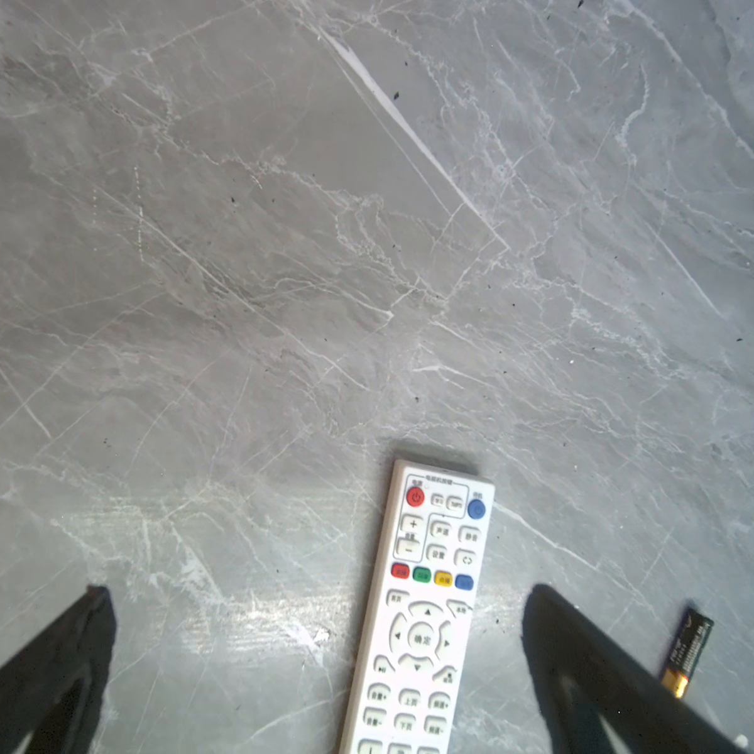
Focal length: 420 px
If you were moving the battery at column 695, row 626 instead, would you move it right or left, as the camera sees it, to put it dead centre? Answer: Left.
If you rotated this photo by 180 degrees, would the remote at column 439, row 504 be the higher of the two, compared with the battery at column 695, row 626? Answer: No.
Suppose this picture is shown in an ordinary, unmirrored preview. Does the battery at column 695, row 626 appear on the right or left side of the remote at column 439, row 504? Answer: Right.
